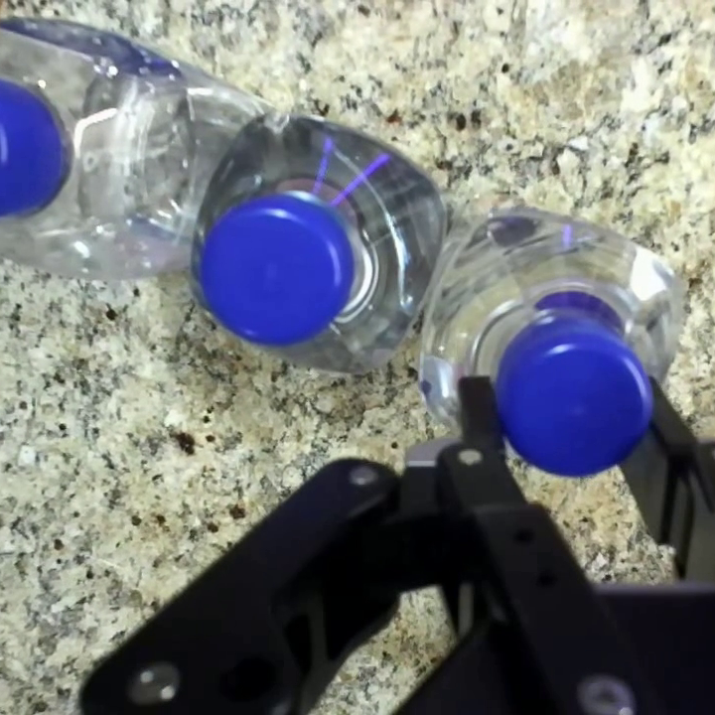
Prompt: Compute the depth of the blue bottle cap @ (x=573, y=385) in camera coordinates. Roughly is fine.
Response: Approx. 138 mm.

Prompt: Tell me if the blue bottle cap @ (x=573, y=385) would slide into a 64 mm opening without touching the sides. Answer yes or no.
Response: Yes.

